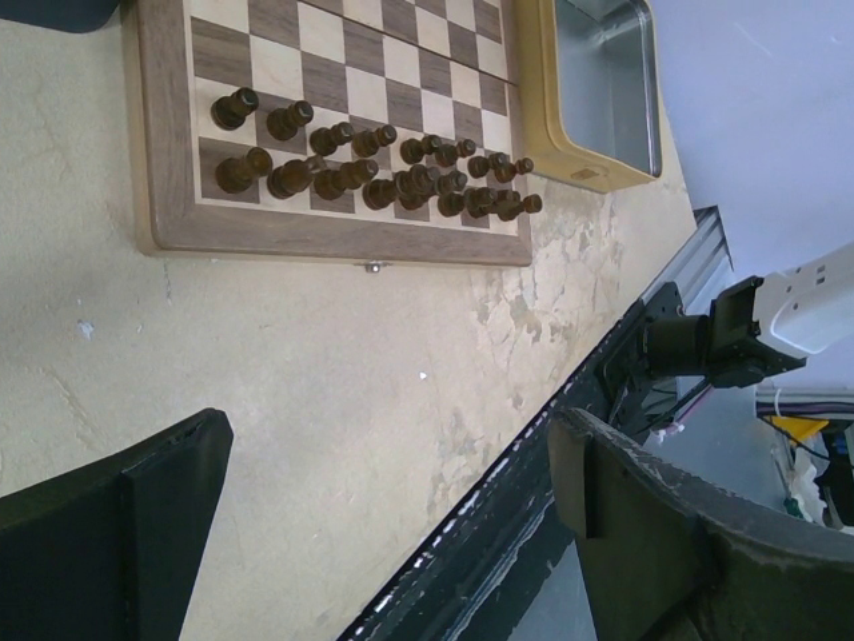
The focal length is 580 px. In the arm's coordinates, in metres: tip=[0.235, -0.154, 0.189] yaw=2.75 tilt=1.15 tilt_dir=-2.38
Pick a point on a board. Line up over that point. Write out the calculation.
Board: at (399, 63)
Spot straight below the gripper: (161, 418)
Error right in the picture ≈ 0.120 m
Error up in the picture ≈ 0.227 m
Picture right, in the arm's axes = (cos(yaw), sin(yaw)) = (cos(2.75), sin(2.75)) = (-0.924, 0.382)
Picture up, in the arm's axes = (-sin(yaw), cos(yaw)) = (-0.382, -0.924)
Move = error right × picture right + error up × picture up = 0.120 × (-0.924, 0.382) + 0.227 × (-0.382, -0.924) = (-0.198, -0.164) m
Goal = tip + move = (0.235, -0.154) + (-0.198, -0.164) = (0.037, -0.318) m
Distance to move = √((-0.198)² + (-0.164)²) = 0.257 m
Already lined up (within 0.02 m)? 0.257 ≥ 0.02, so no
